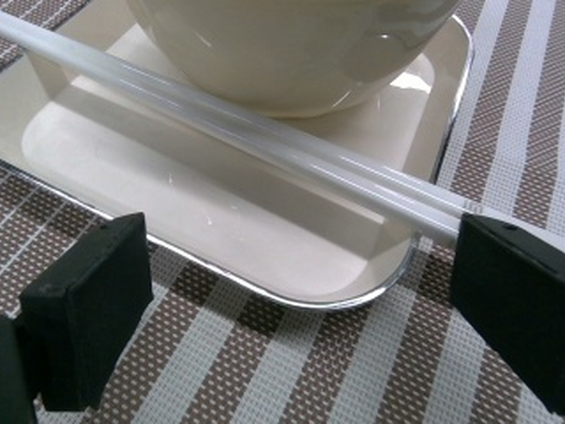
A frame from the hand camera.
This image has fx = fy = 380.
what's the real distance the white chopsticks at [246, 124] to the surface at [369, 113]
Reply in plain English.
A straight line from the white chopsticks at [246, 124] to the surface at [369, 113] would be 59 millimeters long.
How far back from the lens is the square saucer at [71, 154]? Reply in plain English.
The square saucer at [71, 154] is at a depth of 134 millimeters.
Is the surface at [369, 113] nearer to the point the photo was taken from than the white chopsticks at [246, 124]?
No
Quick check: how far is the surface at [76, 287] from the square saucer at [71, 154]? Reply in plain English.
The estimated distance from the square saucer at [71, 154] to the surface at [76, 287] is 91 millimeters.
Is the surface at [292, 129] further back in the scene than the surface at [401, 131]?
No
